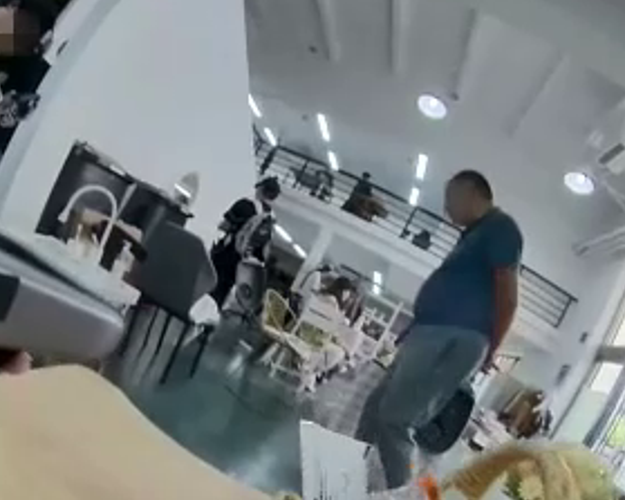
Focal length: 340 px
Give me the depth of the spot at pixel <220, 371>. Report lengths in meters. The camera is 2.37 m from the spot at pixel <220, 371>.
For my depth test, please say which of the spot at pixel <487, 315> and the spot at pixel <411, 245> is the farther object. The spot at pixel <411, 245>, it's more distant.
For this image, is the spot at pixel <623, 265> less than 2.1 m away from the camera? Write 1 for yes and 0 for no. 0
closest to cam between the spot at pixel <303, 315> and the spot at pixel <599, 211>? The spot at pixel <303, 315> sits closer.
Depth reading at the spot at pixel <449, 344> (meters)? Depth: 1.22 m.
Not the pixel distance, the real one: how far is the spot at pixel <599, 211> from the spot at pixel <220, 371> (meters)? I'd say 6.46 m.
